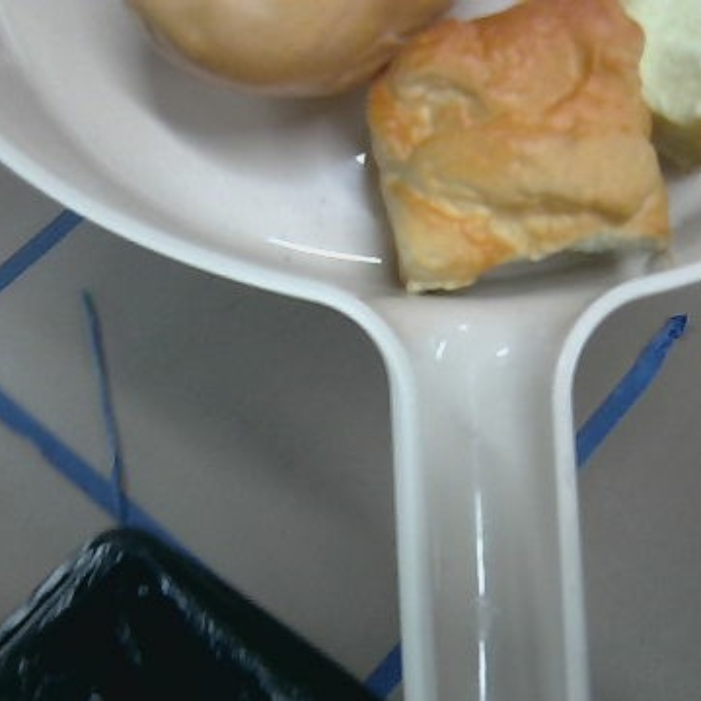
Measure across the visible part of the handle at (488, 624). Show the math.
Real size ≈ 2.9 cm
Opposite edges: (401, 629), (582, 620)
Size in the image = √((582 − 401)² + (629 − 620)²) = 181 px
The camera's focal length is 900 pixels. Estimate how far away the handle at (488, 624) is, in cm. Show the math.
Distance from the camera = focal length × real size / size in the image = 900 × 2.9 / 181 = 14.4 cm
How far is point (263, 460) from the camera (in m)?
0.36
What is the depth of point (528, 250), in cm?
17.3
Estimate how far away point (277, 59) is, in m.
0.18
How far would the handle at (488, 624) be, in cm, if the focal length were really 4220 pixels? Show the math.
Distance from the camera = focal length × real size / size in the image = 4220 × 2.9 / 181 = 67.6 cm
